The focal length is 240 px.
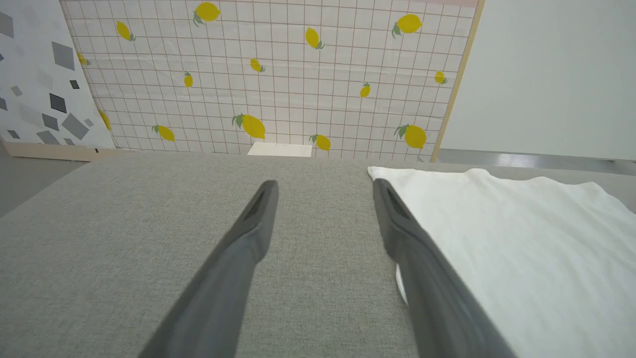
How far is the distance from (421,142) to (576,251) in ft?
2.32

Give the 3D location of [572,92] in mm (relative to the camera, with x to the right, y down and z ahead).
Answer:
(1043, -317, 945)

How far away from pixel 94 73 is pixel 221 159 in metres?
0.81

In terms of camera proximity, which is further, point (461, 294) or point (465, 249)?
point (465, 249)

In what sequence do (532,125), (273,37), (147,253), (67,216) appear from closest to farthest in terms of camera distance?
(147,253)
(67,216)
(273,37)
(532,125)

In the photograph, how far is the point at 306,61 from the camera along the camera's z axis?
0.78 meters

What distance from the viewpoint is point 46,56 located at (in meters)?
0.78

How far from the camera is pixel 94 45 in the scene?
76.5 cm

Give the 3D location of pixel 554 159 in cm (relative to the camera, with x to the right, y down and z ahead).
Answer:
(117.3, -5.5, 116.2)

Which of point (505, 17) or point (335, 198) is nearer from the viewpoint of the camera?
point (335, 198)

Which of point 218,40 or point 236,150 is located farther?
point 236,150

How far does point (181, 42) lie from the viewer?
76.0 centimetres

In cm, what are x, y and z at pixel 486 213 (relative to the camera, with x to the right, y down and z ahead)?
(20.2, 5.1, 28.6)

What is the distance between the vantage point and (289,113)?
873 mm

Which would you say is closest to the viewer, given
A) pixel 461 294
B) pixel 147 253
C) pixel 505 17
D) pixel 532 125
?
pixel 461 294

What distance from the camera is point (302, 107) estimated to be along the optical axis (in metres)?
0.86

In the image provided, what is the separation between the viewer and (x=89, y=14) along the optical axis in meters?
0.71

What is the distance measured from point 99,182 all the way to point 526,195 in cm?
59.0

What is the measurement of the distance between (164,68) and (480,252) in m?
0.97

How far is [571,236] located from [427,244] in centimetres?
30.1

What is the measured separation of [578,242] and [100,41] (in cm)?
120.9

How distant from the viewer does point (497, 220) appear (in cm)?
27.7

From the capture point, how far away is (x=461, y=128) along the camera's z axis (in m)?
1.04
